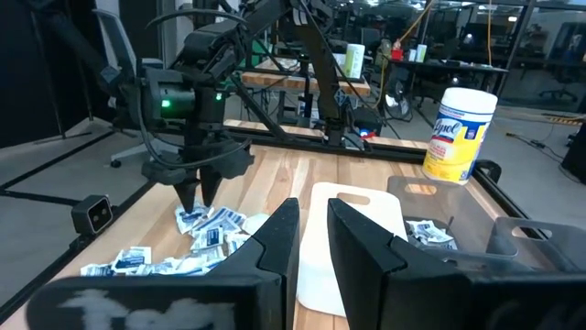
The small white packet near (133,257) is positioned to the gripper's left.
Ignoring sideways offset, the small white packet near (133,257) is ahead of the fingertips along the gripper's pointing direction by 0.252 m.
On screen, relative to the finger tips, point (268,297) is lower.
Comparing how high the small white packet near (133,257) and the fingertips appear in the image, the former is lower.
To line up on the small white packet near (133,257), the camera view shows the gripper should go down.
